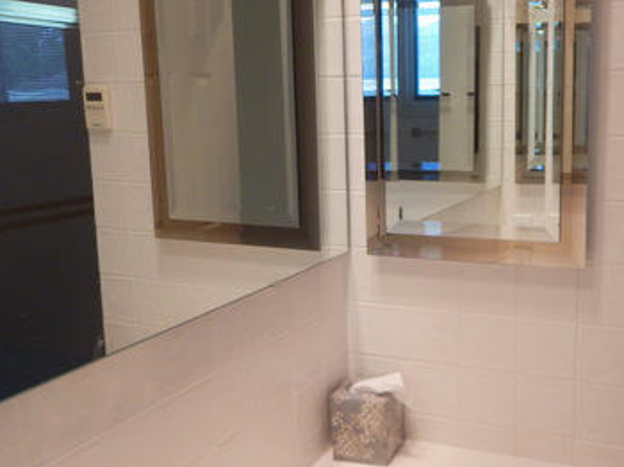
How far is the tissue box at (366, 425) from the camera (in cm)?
140.0
